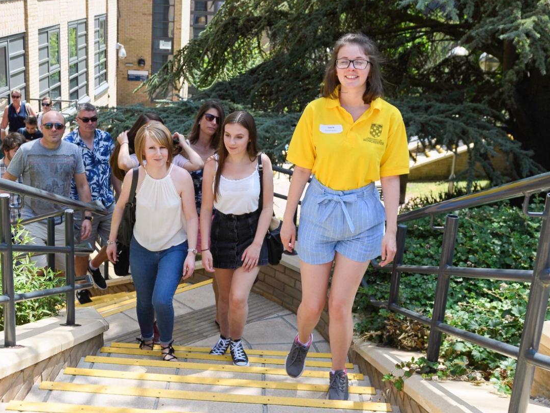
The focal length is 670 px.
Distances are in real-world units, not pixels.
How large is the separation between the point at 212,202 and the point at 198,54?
246 inches

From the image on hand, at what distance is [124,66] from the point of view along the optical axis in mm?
31638

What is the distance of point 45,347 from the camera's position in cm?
360

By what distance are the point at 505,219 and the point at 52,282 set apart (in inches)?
163

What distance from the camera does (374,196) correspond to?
3.48 m

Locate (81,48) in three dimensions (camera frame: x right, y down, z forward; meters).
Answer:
(-6.48, -5.30, 21.98)

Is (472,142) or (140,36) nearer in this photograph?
(472,142)

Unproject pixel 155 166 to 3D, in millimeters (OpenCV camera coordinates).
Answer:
(-736, -245, 4111)

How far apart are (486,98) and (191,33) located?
32.3 meters

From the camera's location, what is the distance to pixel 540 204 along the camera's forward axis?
7398 millimetres

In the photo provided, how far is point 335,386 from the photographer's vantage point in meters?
3.74

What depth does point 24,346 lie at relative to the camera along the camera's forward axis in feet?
11.3

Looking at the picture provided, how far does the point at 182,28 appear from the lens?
105 ft

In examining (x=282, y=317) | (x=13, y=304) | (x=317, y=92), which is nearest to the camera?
(x=13, y=304)

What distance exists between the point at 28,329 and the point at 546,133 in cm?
758

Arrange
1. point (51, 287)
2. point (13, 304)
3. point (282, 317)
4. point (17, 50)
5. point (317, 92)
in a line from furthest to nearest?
point (17, 50)
point (317, 92)
point (282, 317)
point (51, 287)
point (13, 304)

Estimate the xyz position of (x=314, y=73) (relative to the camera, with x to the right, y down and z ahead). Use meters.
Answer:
(0.51, -1.76, 8.90)

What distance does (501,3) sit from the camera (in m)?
6.29

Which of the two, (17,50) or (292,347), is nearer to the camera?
(292,347)

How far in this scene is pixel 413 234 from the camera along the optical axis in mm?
6505

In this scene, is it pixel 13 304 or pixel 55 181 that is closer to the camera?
pixel 13 304

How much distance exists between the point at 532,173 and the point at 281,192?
1072 cm

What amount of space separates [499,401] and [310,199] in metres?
1.29
